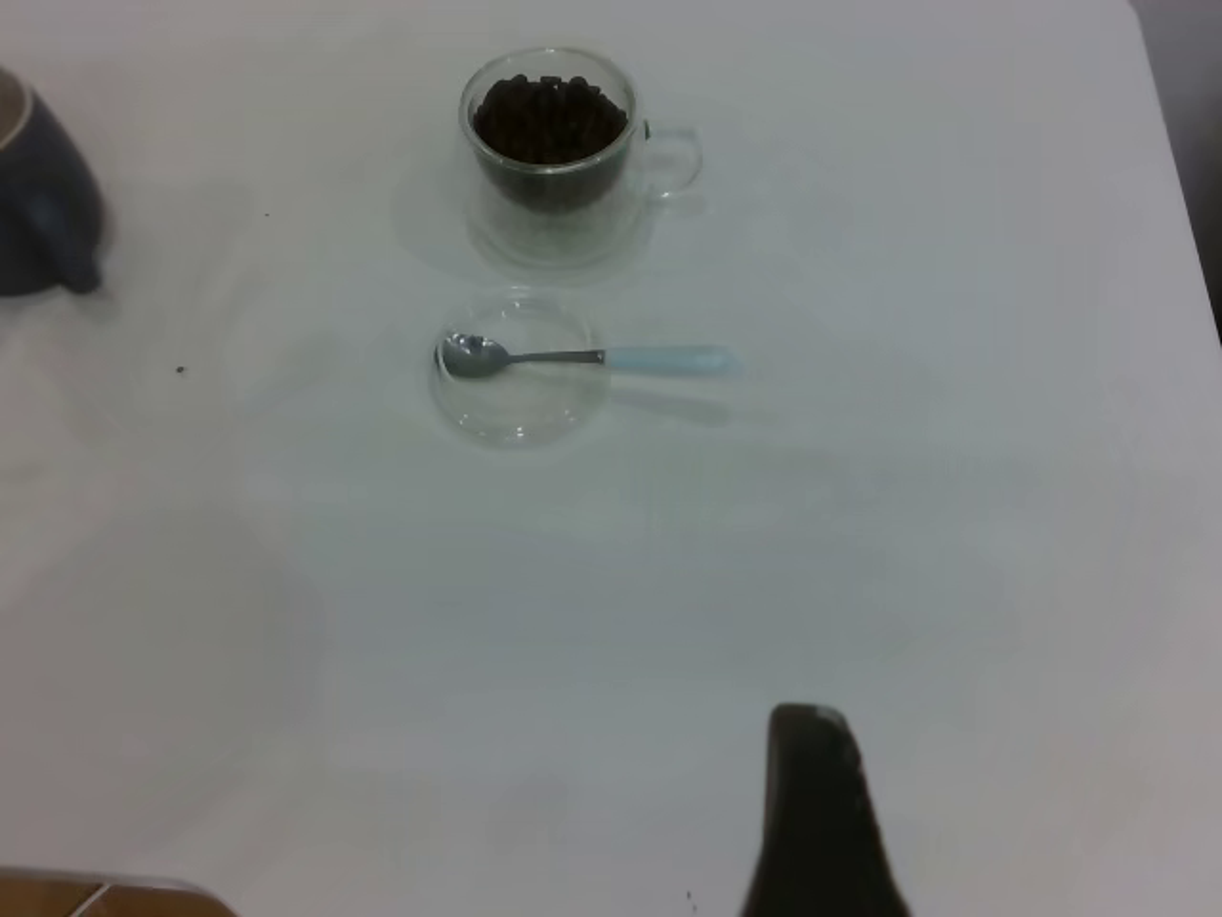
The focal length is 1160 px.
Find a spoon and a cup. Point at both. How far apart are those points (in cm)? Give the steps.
Spoon: at (472, 358), depth ≈ 56.9 cm
Cup: at (562, 214), depth ≈ 58.9 cm
Offset in the image plane ≈ 8.6 cm
Depth offset = 58.9 - 56.9 = 2.0 cm
Total distance = √(offset in the image plane² + depth offset²) = √(8.6² + 2.0²) = 8.8 cm
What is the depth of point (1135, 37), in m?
0.680
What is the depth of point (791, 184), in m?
0.626
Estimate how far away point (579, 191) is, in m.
0.568
